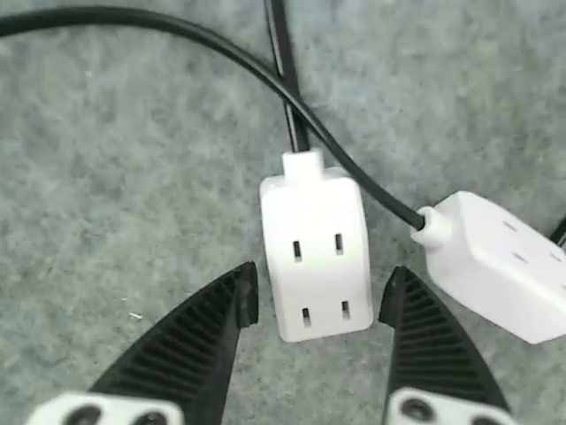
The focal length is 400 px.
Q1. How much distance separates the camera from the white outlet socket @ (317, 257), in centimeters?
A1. The white outlet socket @ (317, 257) sits about 11.6 cm away.

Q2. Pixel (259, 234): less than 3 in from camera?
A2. no

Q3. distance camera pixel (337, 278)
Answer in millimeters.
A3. The camera is 119 mm from pixel (337, 278).

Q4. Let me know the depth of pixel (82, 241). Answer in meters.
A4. Close to 0.127 m.

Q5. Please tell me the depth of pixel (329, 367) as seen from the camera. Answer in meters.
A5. Close to 0.157 m.

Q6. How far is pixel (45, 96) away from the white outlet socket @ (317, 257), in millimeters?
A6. The distance is about 88 mm.

